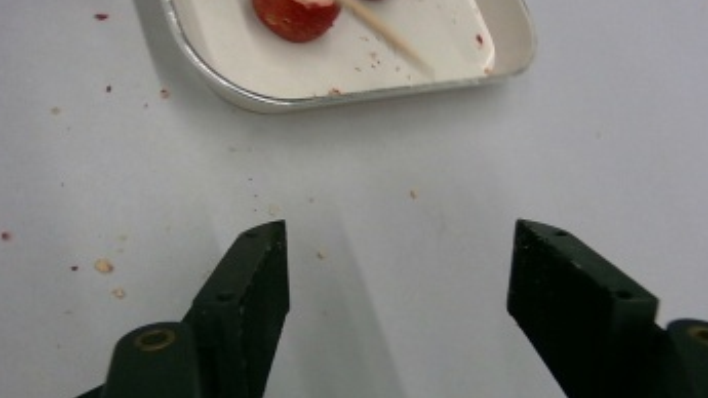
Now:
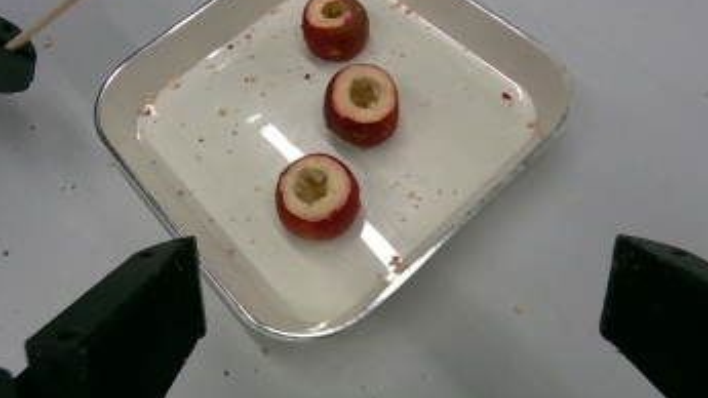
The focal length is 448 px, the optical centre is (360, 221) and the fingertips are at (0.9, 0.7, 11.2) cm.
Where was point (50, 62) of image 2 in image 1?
out of view
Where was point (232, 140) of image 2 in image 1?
out of view
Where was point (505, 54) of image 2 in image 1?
[496, 6]
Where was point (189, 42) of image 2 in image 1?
out of view
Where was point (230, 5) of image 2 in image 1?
out of view
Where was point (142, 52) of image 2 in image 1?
out of view
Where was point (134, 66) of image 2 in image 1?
out of view
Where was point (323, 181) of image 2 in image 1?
out of view
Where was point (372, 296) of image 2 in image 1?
[305, 102]
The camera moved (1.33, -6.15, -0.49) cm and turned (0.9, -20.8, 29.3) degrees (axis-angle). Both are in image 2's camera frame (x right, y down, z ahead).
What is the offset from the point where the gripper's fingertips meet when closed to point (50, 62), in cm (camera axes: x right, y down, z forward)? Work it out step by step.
Same point in image 1: out of view, so can't triangulate
Depth by eye ≈ 21.9 cm
Right of the camera ≈ -15.4 cm
Down from the camera ≈ -7.9 cm
From the fingertips = (right, down, depth) - fingertips = (-15.4, -7.9, 21.9) - (0.9, 0.7, 11.2) = (-16.3, -8.6, 10.7) cm
Would the fingertips close on that exact spot? no
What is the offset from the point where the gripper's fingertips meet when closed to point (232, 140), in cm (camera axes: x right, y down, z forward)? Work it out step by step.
Same point in image 1: out of view, so can't triangulate
Depth by eye ≈ 18.8 cm
Right of the camera = (x - centre x) · depth / focal length = (232 - 360) · 18.8 / 448 = -5.4 cm
Down from the camera = (y - centre y) · depth / focal length = (140 - 221) · 18.8 / 448 = -3.4 cm
From the fingertips = (right, down, depth) - fingertips = (-5.4, -3.4, 18.8) - (0.9, 0.7, 11.2) = (-6.3, -4.1, 7.6) cm
Would the fingertips close on that exact spot? no
